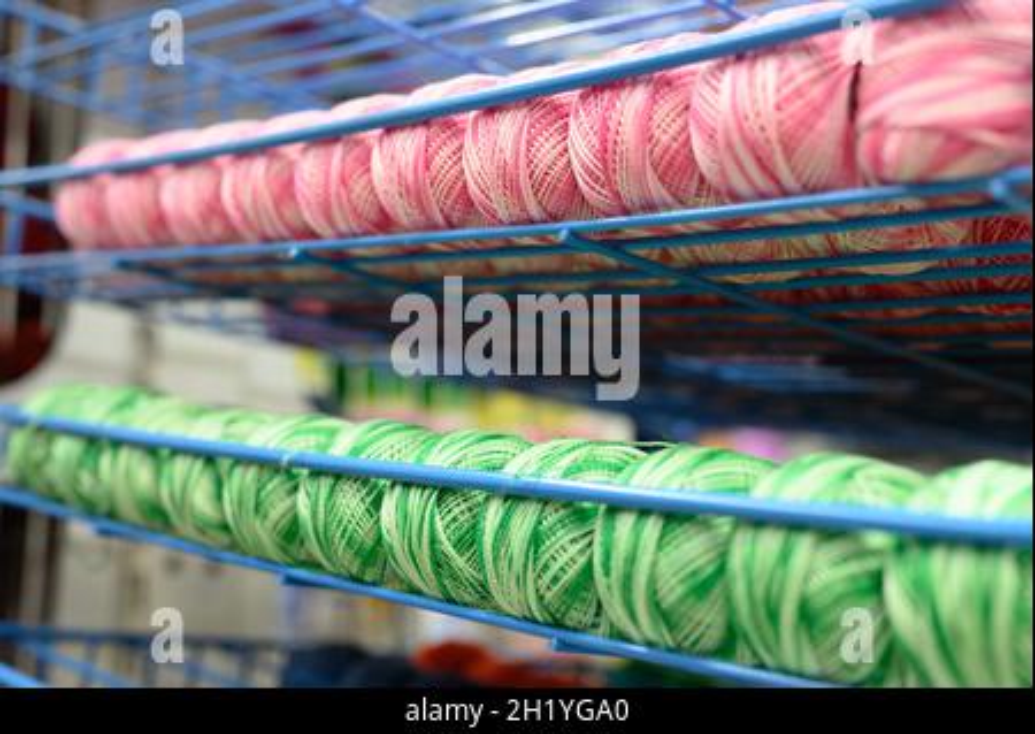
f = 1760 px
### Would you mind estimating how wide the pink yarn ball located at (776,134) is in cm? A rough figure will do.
4 centimetres

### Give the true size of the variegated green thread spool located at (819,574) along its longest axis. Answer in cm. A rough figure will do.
6 centimetres

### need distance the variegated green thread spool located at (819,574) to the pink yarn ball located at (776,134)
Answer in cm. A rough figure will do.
11 centimetres

